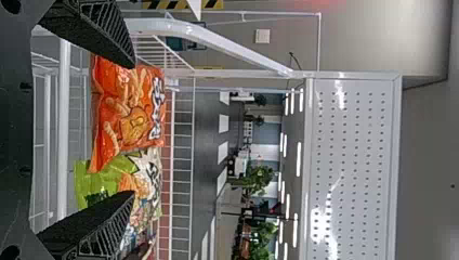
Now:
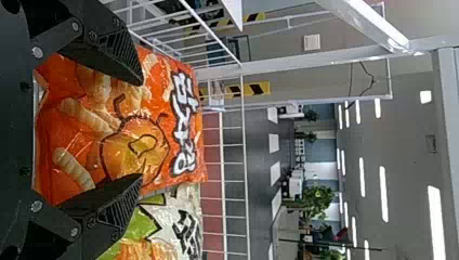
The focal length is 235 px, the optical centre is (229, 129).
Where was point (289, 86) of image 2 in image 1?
hidden
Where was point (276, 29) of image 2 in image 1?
[232, 20]
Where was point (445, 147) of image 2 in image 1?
[303, 133]
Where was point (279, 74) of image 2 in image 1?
[232, 61]
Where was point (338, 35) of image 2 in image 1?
[285, 33]
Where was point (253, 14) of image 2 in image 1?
[212, 1]
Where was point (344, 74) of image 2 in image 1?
hidden
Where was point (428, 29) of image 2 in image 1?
[352, 40]
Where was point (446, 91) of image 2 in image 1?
[306, 102]
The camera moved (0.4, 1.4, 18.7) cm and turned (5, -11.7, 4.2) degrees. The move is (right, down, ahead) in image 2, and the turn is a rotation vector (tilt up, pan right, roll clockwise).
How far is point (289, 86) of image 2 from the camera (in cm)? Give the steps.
In image 1: hidden, so can't triangulate
Depth by eye ≈ 194.0 cm
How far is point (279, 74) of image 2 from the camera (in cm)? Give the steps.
In image 1: (232, 61)
Lens distortion: small
Without the rotation = (232, 61) rotated by (-5, 11.7, -4.2) degrees = (276, 80)
Parallax in y = 80 - 74 = 6 px, too small to triangulate
Depth by eye ≈ 197.1 cm
